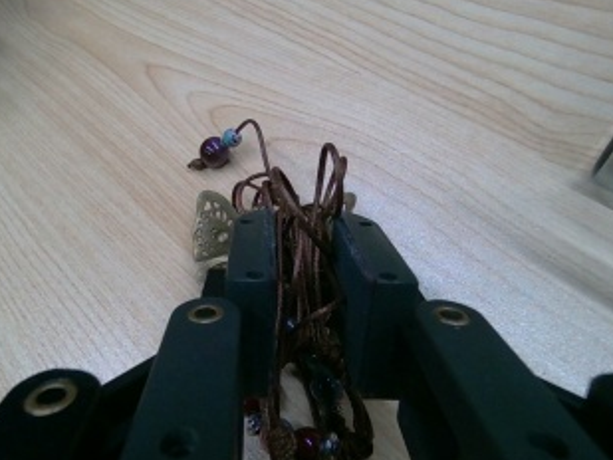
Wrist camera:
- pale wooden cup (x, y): no pale wooden cup visible
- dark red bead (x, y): (213, 149)
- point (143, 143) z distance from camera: 15.8 centimetres
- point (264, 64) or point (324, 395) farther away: point (264, 64)
